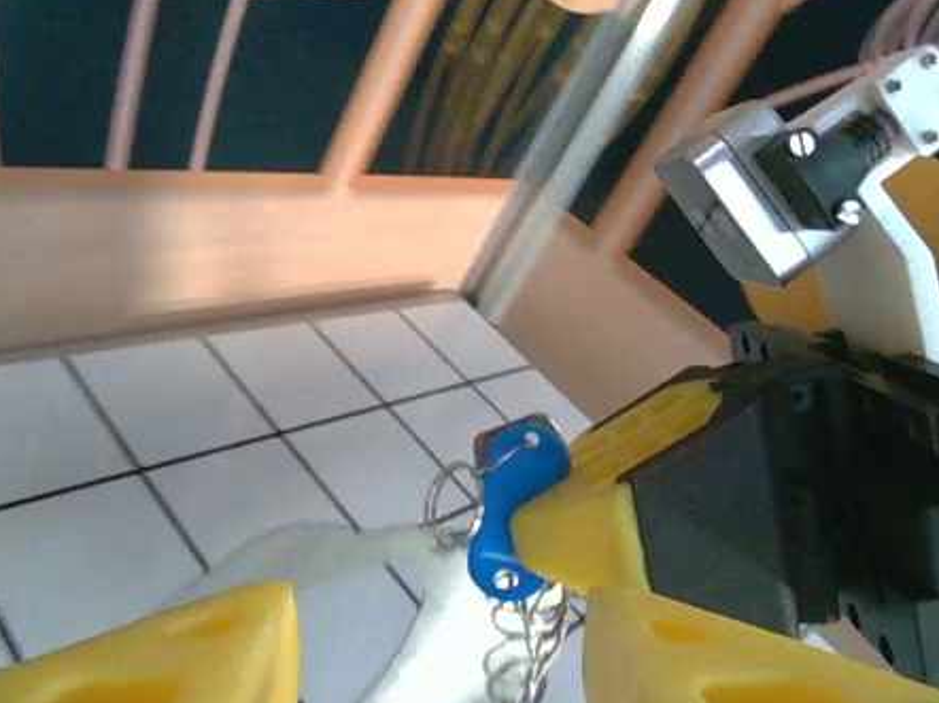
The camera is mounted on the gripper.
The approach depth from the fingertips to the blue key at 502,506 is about 10.7 cm.
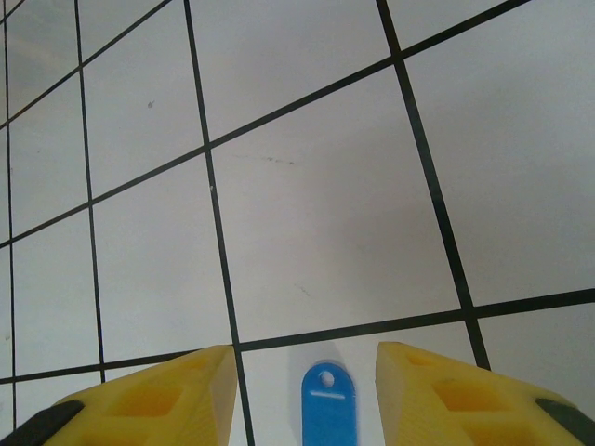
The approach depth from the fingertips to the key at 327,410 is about 2.7 cm.
